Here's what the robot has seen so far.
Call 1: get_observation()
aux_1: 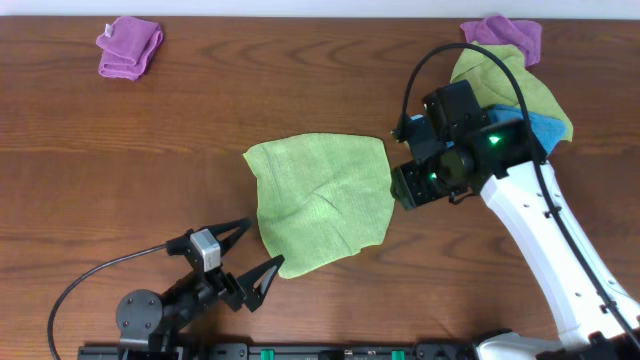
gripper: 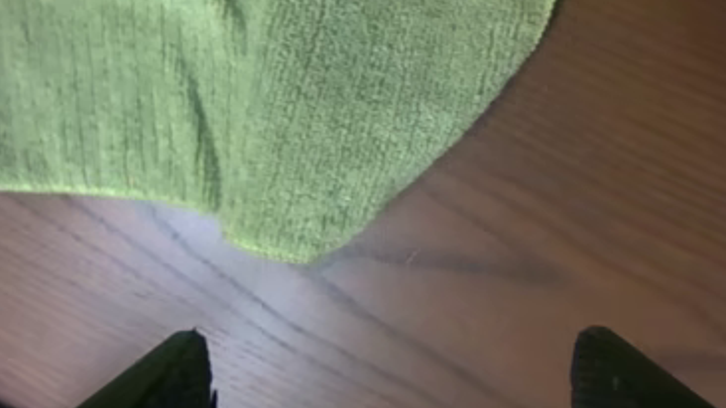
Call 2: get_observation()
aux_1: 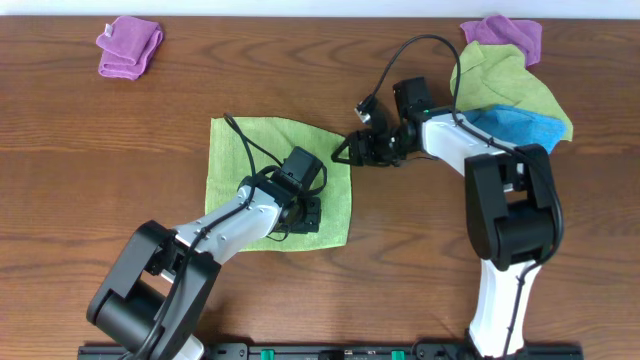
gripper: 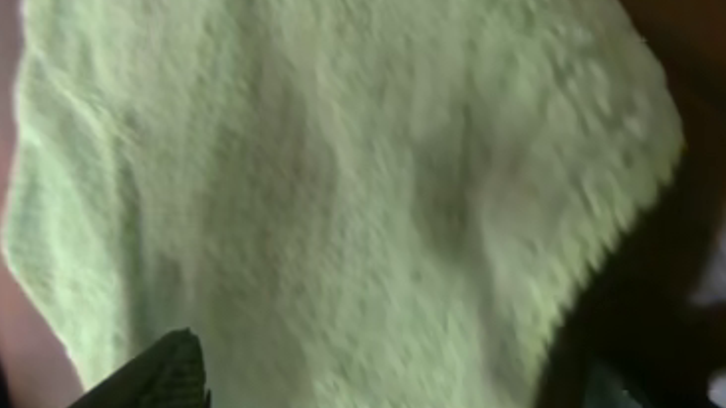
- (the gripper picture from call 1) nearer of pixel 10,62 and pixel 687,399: pixel 687,399
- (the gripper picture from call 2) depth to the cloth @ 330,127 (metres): 0.131
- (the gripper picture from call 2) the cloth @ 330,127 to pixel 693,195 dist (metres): 0.071
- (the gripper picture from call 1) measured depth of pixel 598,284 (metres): 0.270
